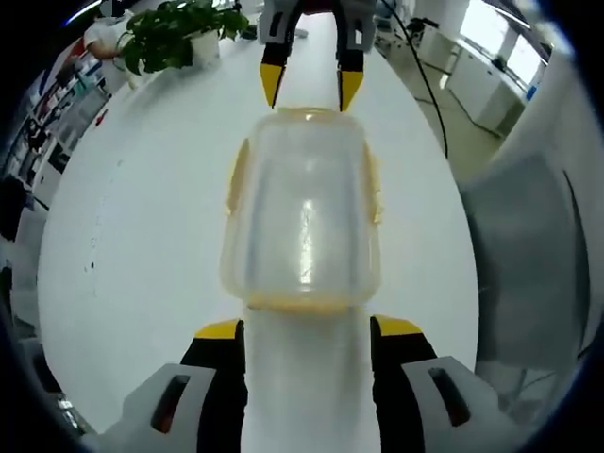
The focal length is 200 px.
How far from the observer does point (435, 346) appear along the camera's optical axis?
0.162 meters

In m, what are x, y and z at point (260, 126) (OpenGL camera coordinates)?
(-0.070, 0.149, -0.266)

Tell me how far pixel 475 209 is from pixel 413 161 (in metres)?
0.126

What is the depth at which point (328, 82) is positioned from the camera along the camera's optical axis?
0.316 metres

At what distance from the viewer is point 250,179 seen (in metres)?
0.232

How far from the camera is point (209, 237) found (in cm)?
20.6

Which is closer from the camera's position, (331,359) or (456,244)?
(331,359)

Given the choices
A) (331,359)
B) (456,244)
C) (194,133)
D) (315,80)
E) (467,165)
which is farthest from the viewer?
(467,165)

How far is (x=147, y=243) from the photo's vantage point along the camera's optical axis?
20.1cm

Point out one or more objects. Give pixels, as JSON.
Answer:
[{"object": "clear container", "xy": [304, 209]}]

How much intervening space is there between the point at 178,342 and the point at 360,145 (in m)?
0.336

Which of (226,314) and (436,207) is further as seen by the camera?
(436,207)

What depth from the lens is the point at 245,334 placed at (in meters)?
0.170

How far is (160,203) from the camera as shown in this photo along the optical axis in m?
0.221

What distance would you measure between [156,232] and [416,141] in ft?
1.318

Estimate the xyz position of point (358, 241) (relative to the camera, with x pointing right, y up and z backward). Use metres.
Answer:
(0.054, -0.014, -0.206)

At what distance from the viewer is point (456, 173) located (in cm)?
124.5

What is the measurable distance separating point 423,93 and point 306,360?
2.584 m
